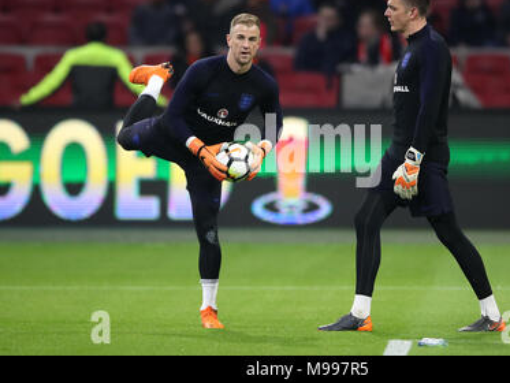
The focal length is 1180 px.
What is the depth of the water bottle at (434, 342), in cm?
751.6
